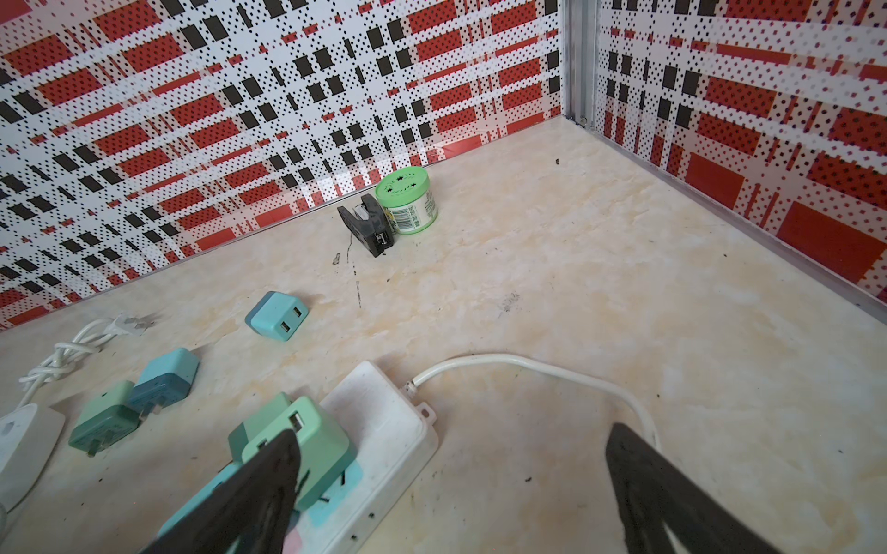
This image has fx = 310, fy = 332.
the white square socket block near (389, 430)/the plug near (275, 318) closer to camera: The white square socket block.
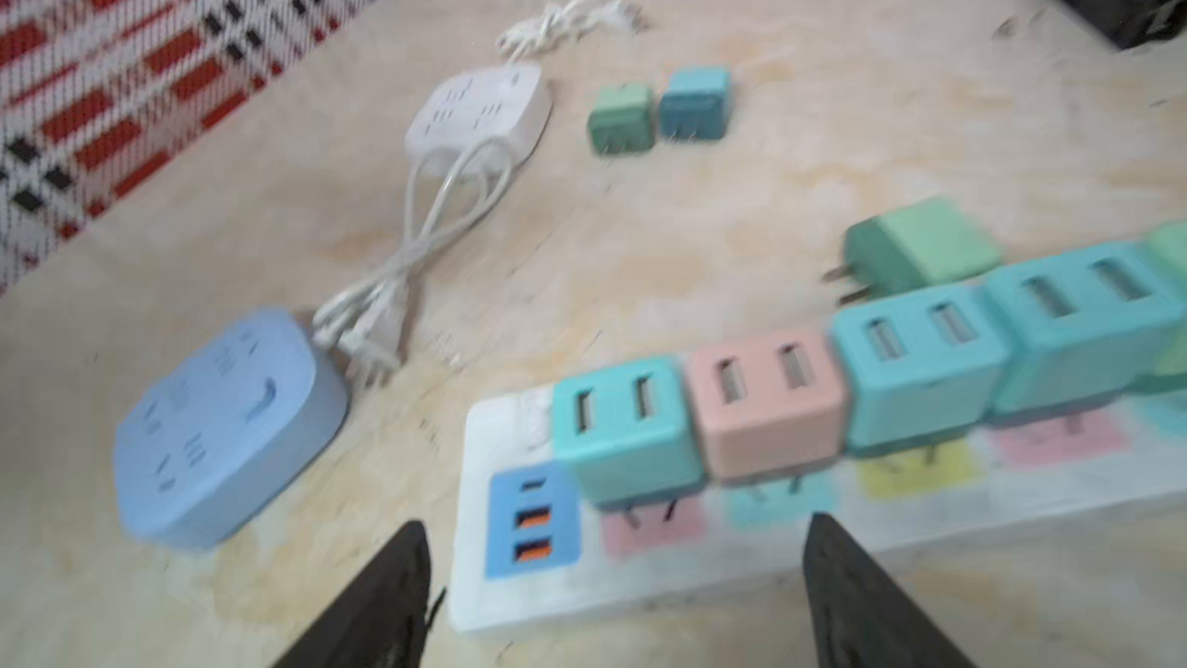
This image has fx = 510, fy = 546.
the green cube plug near (618, 126)/the blue socket block near (624, 441) closer to camera: The blue socket block.
